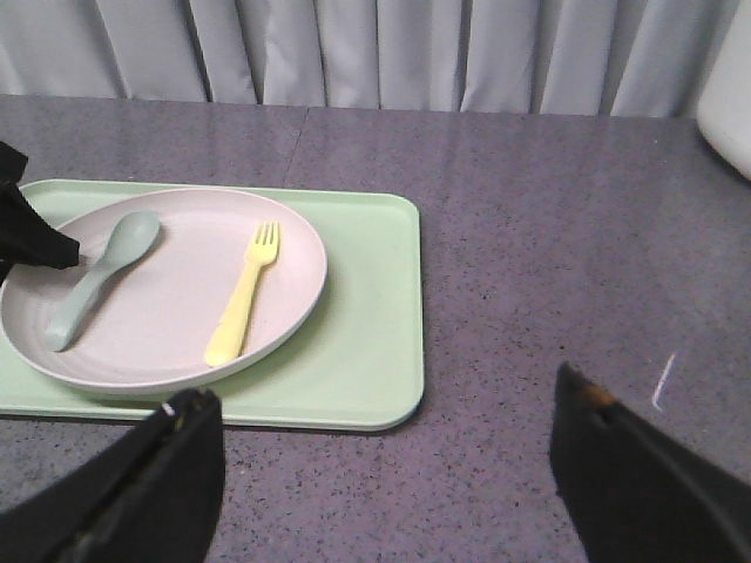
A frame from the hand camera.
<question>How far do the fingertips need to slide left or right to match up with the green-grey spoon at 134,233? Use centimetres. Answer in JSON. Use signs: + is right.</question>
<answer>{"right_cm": -21.1}</answer>
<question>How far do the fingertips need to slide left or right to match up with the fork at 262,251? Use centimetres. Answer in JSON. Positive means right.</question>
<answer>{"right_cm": -9.7}</answer>
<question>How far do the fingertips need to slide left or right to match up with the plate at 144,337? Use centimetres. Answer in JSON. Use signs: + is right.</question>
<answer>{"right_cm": -16.5}</answer>
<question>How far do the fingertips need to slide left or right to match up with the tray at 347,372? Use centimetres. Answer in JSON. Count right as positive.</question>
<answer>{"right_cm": -2.1}</answer>
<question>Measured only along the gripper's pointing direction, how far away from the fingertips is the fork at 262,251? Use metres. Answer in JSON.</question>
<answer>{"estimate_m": 0.357}</answer>
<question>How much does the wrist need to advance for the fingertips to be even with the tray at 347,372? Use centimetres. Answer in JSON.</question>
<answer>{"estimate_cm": 23.8}</answer>
